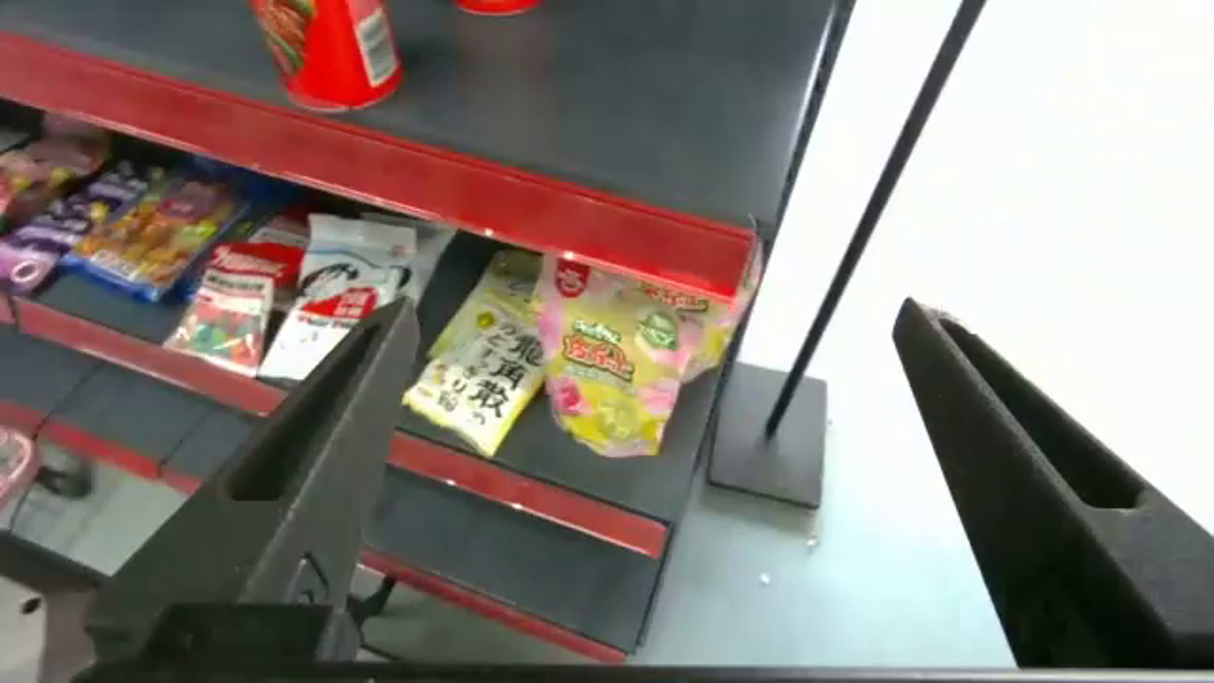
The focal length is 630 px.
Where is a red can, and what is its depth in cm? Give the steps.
Position in the image: (331, 44)
Endpoints: (274, 55), (397, 55)
Span in pixels = 397 - 274 = 123 px
Actual span ≈ 6.1 cm
Distance = focal length * actual span / span in pixels = 630 * 6.1 / 123 = 31.2 cm
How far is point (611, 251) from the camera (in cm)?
32.2
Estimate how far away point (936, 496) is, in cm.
122.0
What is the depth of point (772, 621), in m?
1.094
